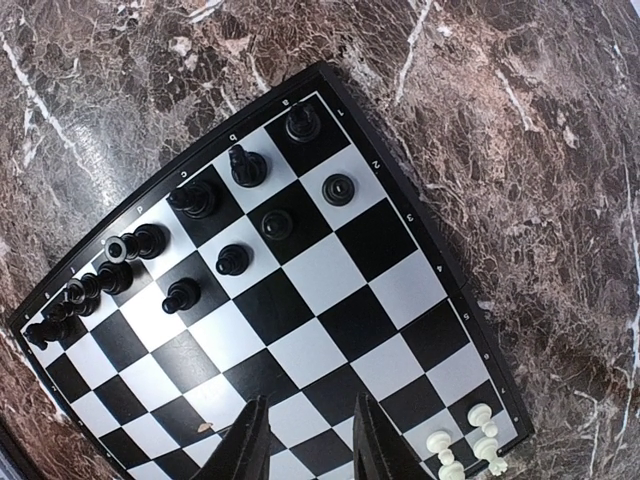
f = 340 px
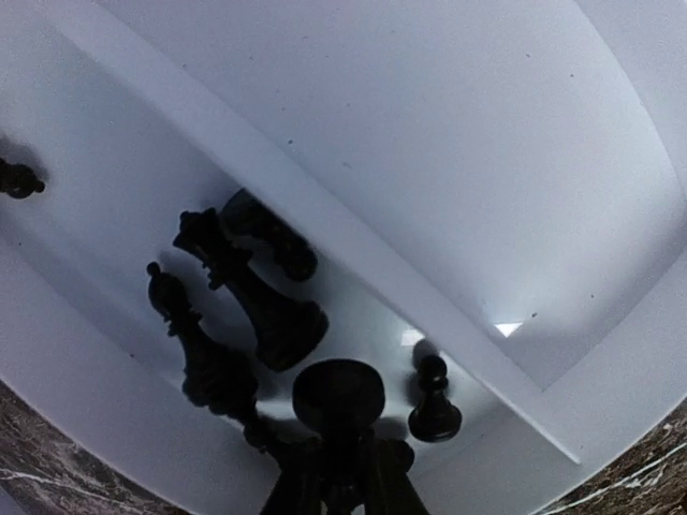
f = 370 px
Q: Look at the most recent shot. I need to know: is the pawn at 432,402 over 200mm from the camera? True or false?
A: False
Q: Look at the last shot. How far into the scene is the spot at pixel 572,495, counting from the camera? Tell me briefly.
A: 139mm from the camera.
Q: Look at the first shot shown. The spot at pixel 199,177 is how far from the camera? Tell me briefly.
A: About 167mm.
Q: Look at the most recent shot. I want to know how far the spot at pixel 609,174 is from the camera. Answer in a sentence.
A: It's about 76mm away.
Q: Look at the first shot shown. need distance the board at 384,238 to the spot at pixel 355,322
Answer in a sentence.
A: They're about 46mm apart.
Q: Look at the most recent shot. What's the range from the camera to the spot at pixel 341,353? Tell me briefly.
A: Close to 96mm.
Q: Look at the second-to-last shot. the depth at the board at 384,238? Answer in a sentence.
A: Its depth is about 170mm.
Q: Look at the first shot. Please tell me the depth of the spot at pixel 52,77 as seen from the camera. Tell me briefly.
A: 176mm, roughly.
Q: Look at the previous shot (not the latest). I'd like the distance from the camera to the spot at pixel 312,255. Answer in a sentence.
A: The camera is 171mm from the spot at pixel 312,255.
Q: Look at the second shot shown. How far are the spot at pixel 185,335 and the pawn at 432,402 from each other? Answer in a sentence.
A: The distance is about 68mm.
